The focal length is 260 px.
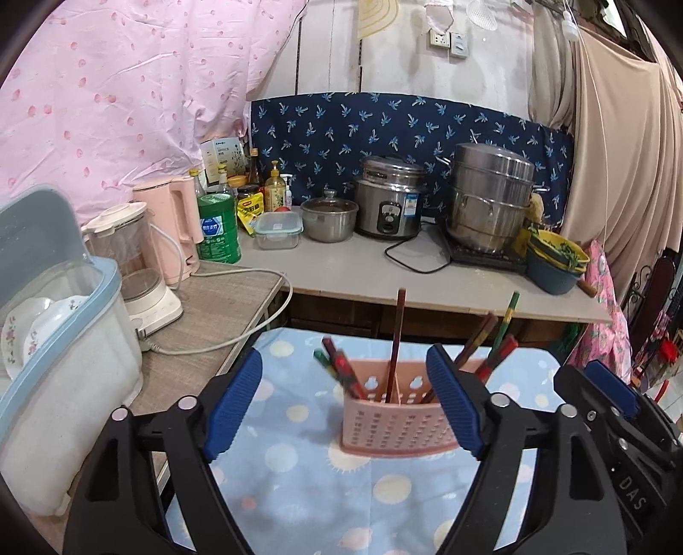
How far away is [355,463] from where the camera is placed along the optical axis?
298 millimetres

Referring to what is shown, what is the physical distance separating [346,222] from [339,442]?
0.639 m

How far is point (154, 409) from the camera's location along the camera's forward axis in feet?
0.887

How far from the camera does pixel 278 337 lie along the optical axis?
1.701 feet

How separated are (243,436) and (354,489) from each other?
0.585 ft

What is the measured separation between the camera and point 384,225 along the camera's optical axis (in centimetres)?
82.5

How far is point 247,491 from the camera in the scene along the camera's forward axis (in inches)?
9.66

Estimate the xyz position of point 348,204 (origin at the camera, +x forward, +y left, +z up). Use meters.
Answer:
(0.825, -0.021, 0.233)

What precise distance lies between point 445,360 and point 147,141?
0.770 m

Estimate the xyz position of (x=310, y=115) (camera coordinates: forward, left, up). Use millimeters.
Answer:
(930, 131, 667)

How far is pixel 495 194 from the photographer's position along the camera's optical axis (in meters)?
0.630

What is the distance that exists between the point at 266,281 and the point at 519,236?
845 mm

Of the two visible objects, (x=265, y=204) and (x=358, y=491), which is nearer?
(x=358, y=491)

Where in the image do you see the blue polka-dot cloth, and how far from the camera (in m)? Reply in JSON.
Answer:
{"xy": [299, 491], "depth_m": 0.257}

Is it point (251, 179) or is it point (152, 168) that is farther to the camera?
point (251, 179)

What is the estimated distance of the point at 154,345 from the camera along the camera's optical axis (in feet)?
1.167

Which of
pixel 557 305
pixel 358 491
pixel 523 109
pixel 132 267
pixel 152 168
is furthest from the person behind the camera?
pixel 523 109

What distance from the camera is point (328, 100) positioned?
2.894ft

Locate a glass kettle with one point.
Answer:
(132, 265)
